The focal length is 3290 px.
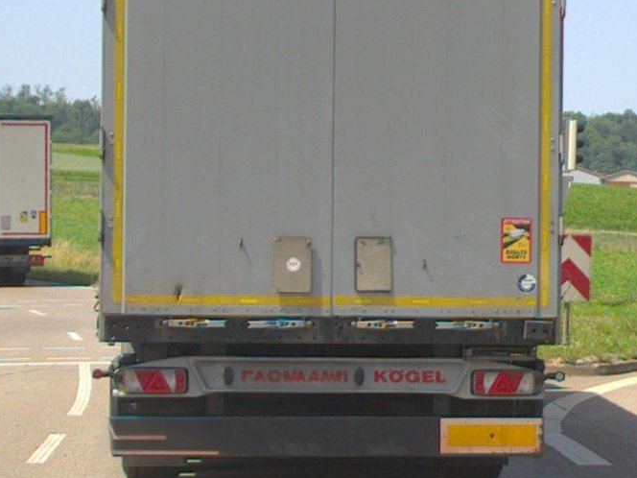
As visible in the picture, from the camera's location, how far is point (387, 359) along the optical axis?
21207 mm

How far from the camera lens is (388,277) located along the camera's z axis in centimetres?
1765

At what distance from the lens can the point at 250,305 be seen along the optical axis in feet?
57.8

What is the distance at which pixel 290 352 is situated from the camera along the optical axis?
21077 millimetres

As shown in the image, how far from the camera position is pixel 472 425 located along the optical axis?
17.7m

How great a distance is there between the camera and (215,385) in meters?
17.7

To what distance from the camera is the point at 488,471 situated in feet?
65.8

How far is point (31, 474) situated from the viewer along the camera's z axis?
2141cm
